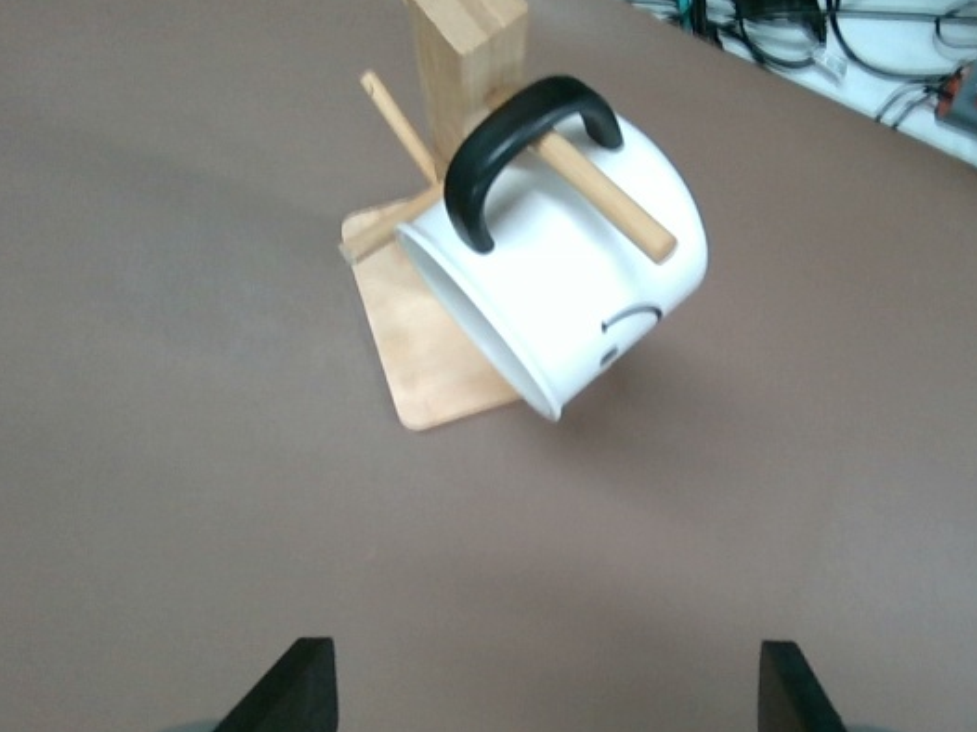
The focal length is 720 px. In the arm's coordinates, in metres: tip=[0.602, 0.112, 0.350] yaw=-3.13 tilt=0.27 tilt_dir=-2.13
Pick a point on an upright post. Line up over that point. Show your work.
Upright post: at (467, 28)
Going straight down, the gripper lands at: (508, 563)
Offset right in the picture ≈ -0.019 m
Offset up in the picture ≈ 0.170 m
Picture right, in the arm's axes = (cos(yaw), sin(yaw)) = (cos(-3.13), sin(-3.13)) = (-1.000, -0.012)
Picture up, in the arm's axes = (-sin(yaw), cos(yaw)) = (0.012, -1.000)
Move = offset right × picture right + offset up × picture up = -0.019 × (-1.000, -0.012) + 0.170 × (0.012, -1.000) = (0.021, -0.170) m
Target = tip + move = (0.602, 0.112) + (0.021, -0.170) = (0.623, -0.058) m
Distance to move = √(0.021² + (-0.170)²) = 0.171 m
Lined up to begin with (within 0.02 m)? 0.171 ≥ 0.02, so no
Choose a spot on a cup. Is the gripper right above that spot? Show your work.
Cup: at (569, 261)
Going straight down, the gripper lands at: (508, 563)
Offset right in the picture ≈ 0.013 m
Offset up in the picture ≈ 0.122 m
Picture right, in the arm's axes = (cos(yaw), sin(yaw)) = (cos(-3.13), sin(-3.13)) = (-1.000, -0.012)
Picture up, in the arm's axes = (-sin(yaw), cos(yaw)) = (0.012, -1.000)
Move = offset right × picture right + offset up × picture up = 0.013 × (-1.000, -0.012) + 0.122 × (0.012, -1.000) = (-0.012, -0.122) m
Target = tip + move = (0.602, 0.112) + (-0.012, -0.122) = (0.590, -0.010) m
Distance to move = √((-0.012)² + (-0.122)²) = 0.123 m
Lined up (within 0.02 m)? 0.123 ≥ 0.02, so no
